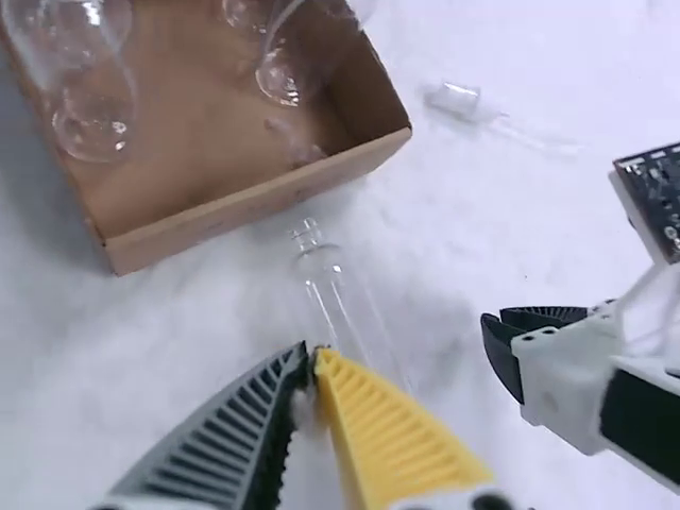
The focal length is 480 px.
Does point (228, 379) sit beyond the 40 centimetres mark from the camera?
No
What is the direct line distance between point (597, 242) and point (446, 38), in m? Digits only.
0.187
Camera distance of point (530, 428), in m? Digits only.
0.298
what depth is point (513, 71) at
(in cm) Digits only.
36.9
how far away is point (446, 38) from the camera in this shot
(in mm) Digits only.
353
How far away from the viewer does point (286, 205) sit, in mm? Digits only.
268
